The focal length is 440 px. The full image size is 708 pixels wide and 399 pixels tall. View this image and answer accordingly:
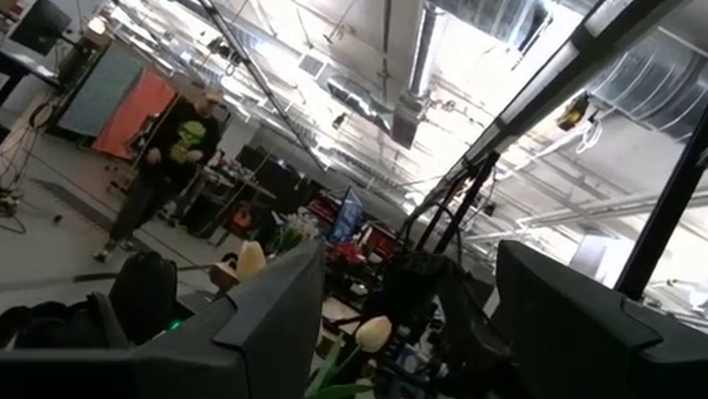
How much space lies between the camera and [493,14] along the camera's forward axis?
8.298ft

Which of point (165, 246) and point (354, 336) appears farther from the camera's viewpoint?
point (165, 246)

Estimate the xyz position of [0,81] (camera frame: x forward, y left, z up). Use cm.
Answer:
(332.0, 258.8, 86.6)

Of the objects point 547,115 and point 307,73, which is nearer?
point 547,115

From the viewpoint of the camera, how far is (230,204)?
6.111 m

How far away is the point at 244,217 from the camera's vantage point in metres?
6.131

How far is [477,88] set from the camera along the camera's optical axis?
4.083m

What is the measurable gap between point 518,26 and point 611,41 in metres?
0.985

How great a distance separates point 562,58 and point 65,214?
4.113m

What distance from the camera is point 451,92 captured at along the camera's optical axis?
174.93 inches

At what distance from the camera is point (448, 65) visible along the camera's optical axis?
13.204ft

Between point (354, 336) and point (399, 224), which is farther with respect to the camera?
point (399, 224)

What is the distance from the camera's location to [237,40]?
19.164 ft

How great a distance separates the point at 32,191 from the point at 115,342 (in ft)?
15.788

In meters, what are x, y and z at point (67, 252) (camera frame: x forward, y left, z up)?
(3.344, 2.097, -0.390)

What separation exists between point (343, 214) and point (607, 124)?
2.312 meters

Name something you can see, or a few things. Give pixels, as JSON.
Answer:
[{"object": "person", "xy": [181, 154]}]

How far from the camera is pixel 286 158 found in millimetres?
6127
